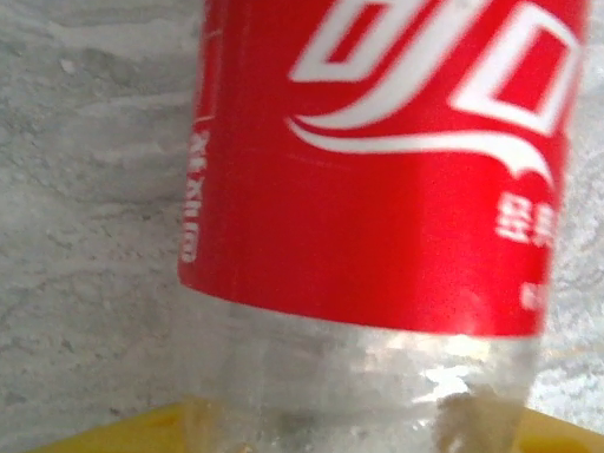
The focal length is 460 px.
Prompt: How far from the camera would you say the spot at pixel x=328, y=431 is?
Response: Measured from the camera, the spot at pixel x=328, y=431 is 6.0 cm away.

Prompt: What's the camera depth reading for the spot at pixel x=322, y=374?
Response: From the viewpoint of this photo, the spot at pixel x=322, y=374 is 6.2 cm away.

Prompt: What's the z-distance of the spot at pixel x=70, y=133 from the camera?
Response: Measured from the camera, the spot at pixel x=70, y=133 is 9.8 cm away.

